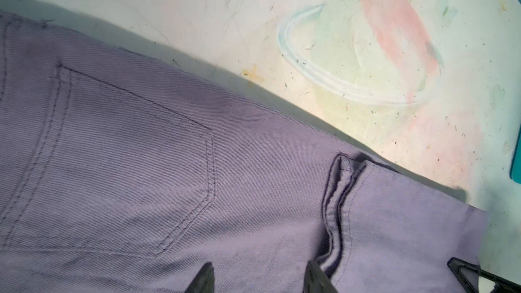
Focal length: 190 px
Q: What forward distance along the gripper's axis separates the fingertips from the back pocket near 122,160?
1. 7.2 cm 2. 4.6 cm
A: 1
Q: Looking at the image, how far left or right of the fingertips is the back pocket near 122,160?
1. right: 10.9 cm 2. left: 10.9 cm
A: 2
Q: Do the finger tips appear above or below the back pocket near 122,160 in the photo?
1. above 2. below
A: 2
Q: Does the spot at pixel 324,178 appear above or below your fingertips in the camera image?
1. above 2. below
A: 1
